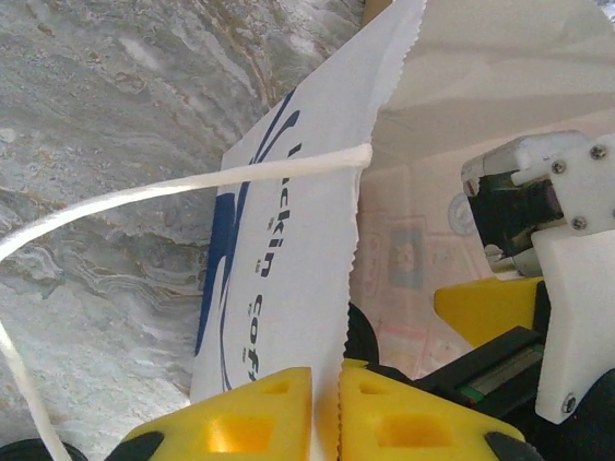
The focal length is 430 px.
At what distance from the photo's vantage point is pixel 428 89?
21.0cm

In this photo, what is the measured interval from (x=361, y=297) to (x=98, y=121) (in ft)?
0.82

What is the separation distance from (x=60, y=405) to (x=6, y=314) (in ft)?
0.25

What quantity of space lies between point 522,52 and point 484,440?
15.6cm

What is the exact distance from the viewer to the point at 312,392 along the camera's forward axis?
3.75 inches

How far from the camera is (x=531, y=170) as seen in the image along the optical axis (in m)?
0.11

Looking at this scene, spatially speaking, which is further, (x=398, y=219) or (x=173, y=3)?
(x=173, y=3)

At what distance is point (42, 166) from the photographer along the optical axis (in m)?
0.31

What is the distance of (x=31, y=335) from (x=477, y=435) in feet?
1.07

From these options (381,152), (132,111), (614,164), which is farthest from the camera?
(132,111)

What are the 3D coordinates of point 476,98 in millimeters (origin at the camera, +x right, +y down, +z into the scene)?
(84, -65, 209)

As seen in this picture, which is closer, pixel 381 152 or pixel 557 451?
pixel 557 451

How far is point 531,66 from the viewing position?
0.17 m

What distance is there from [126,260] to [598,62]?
12.52 inches

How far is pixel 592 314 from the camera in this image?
0.12 m

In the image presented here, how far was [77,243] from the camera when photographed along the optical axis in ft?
1.04

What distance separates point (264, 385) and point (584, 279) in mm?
92

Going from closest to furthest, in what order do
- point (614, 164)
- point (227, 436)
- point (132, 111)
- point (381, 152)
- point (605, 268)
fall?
point (227, 436) → point (614, 164) → point (605, 268) → point (381, 152) → point (132, 111)

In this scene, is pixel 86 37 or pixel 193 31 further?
pixel 193 31

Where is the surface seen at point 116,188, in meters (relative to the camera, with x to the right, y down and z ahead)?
(-0.147, -0.032, 0.332)

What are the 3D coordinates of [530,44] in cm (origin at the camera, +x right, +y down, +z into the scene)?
(8.4, -7.0, 15.8)

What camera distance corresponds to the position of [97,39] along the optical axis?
329 millimetres

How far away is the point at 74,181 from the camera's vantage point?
31.8cm
